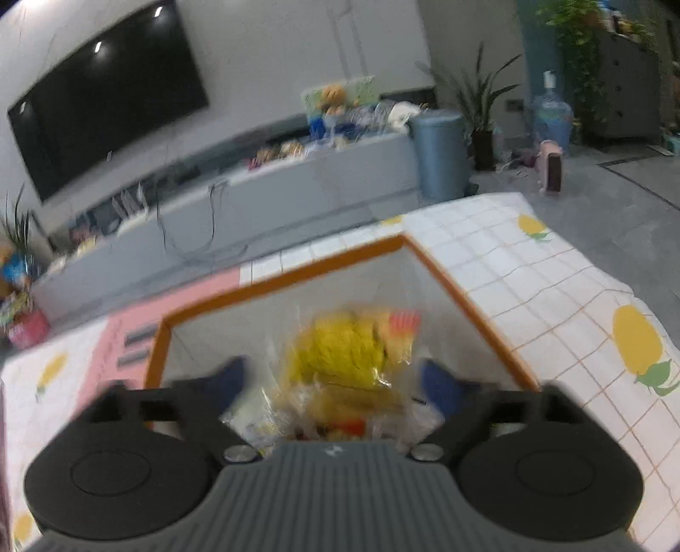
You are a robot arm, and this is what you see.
Prompt: If I'm looking through this camera, how far away is pixel (x=426, y=50)?
Response: 1.3 m

Prompt: What is the depth value of pixel (x=431, y=154)?
Response: 1.2 m

Prompt: distance camera pixel (x=364, y=63)
Response: 1.3 m

